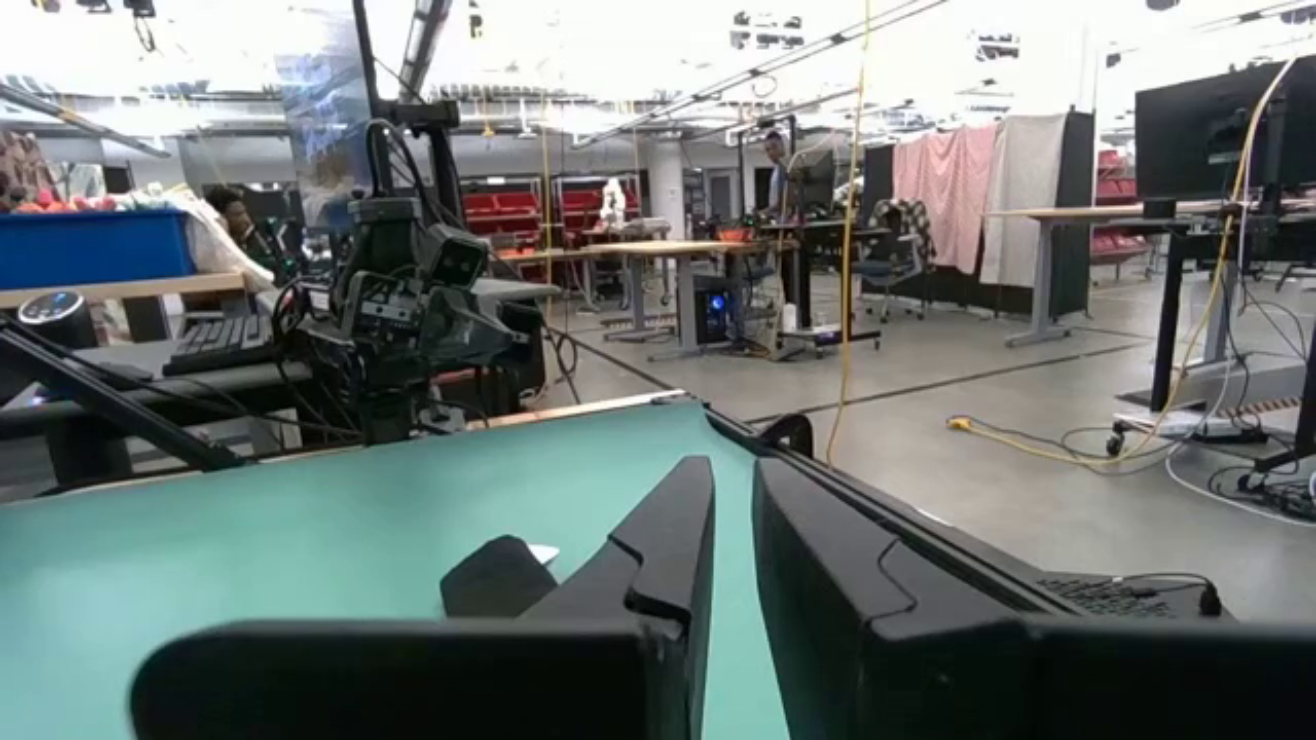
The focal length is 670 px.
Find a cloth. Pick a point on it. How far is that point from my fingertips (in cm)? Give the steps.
Where the fingertips would meet: at (730, 487), depth ≈ 10.9 cm
Cloth: at (942, 161), depth ≈ 501.1 cm
Ahead = object depth − fingertip depth = 501.1 − 10.9 = 490.2 cm
Right of the fingertips ≈ 208.2 cm
Down from the fingertips ≈ -162.2 cm
Straight-line distance = √(ahead² + right² + down²) = √(490.2² + 208.2² + (-162.2)²) = 556.7 cm
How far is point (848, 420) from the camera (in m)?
3.30
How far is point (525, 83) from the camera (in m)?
4.99
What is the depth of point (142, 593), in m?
0.47
